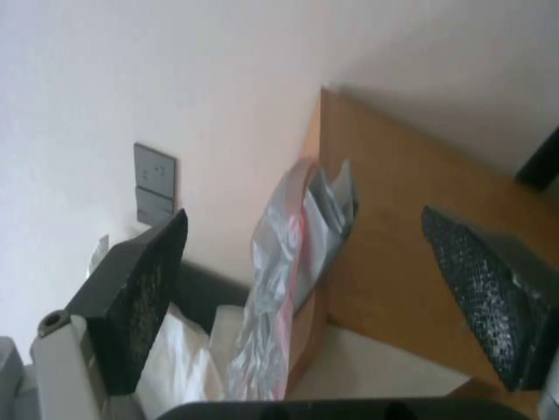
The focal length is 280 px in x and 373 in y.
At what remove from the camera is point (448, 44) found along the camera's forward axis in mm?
426

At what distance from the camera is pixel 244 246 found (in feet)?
2.318

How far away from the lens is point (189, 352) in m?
0.668

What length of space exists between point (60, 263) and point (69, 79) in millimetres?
487

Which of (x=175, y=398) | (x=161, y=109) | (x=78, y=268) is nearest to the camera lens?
(x=161, y=109)

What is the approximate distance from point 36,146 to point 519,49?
92.8 cm

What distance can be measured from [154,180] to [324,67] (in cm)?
40.7

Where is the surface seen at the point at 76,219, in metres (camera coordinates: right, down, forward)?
(-0.529, 0.020, 0.724)

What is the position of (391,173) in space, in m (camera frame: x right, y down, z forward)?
(0.152, -0.037, 0.390)

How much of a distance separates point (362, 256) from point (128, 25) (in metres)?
0.467

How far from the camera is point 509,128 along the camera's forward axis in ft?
1.580

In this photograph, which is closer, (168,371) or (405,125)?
(405,125)

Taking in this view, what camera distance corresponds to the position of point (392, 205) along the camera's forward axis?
0.352 meters

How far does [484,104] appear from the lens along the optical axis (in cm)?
46.5

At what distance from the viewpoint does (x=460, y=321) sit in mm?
279

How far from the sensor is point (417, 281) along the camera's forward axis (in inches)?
11.55

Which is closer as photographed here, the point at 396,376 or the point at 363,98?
the point at 396,376
